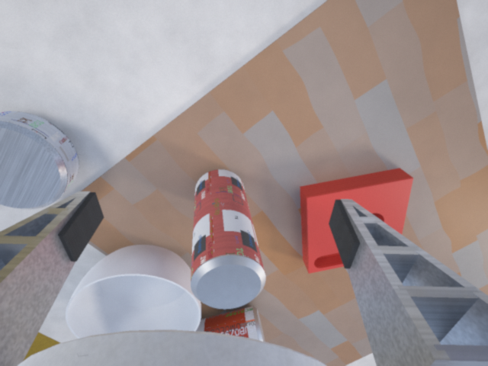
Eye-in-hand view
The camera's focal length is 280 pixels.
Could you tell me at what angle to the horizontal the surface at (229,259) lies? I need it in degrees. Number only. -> 47
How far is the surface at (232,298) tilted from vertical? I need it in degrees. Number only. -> 90
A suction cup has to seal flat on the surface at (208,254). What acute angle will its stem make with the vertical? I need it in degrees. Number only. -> 90
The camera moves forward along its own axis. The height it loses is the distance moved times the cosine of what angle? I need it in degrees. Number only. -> 31
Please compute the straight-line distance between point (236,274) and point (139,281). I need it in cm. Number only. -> 23
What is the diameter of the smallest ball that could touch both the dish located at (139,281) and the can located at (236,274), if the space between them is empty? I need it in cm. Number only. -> 6
